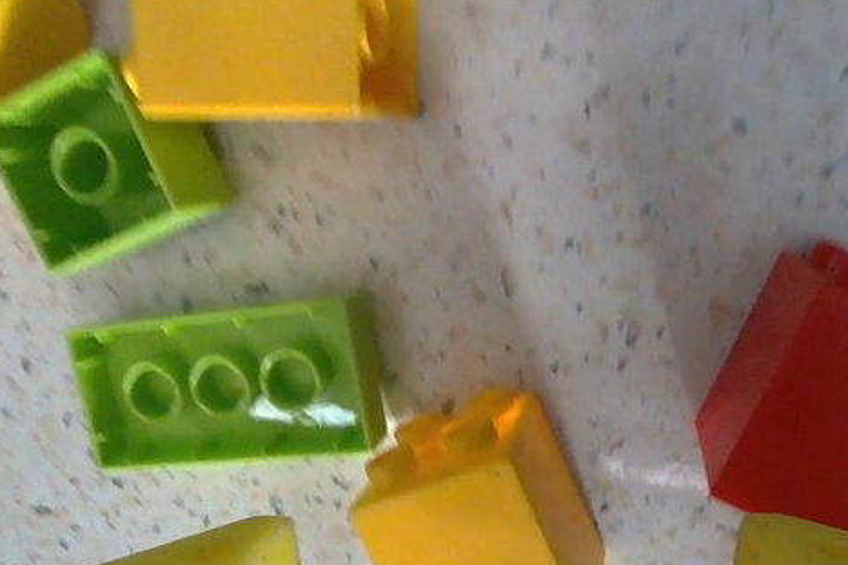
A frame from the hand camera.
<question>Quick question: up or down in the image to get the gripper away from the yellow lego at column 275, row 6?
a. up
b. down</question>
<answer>b</answer>
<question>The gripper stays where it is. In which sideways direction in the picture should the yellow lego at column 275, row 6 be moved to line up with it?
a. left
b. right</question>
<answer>b</answer>
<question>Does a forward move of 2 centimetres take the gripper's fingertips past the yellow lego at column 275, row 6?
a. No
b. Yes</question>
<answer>a</answer>
